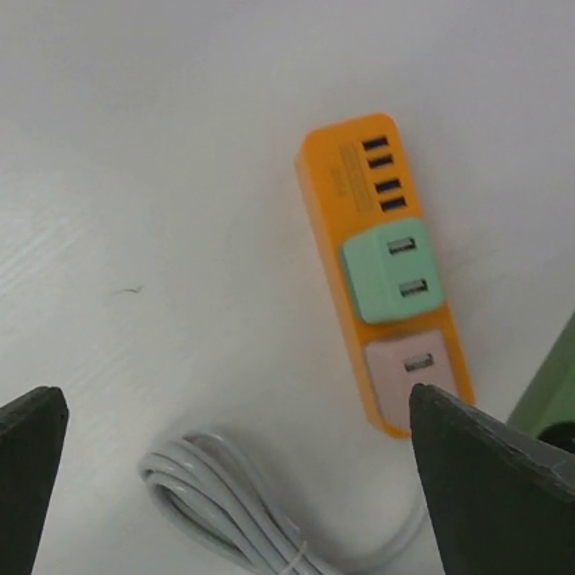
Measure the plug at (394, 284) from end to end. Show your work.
Physical size ≈ 3.9 cm
Opposite edges: (379, 226), (403, 318)
Size in the image = √((403 − 379)² + (318 − 226)²) = 95 px
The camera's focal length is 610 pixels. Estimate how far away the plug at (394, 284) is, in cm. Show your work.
Depth = focal length × physical size / size in the image = 610 × 3.9 / 95 = 25.0 cm
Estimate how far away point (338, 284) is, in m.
0.301
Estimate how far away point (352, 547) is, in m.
0.325
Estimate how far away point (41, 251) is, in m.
0.324
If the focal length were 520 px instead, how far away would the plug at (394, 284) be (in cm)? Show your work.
Depth = focal length × physical size / size in the image = 520 × 3.9 / 95 = 21.3 cm
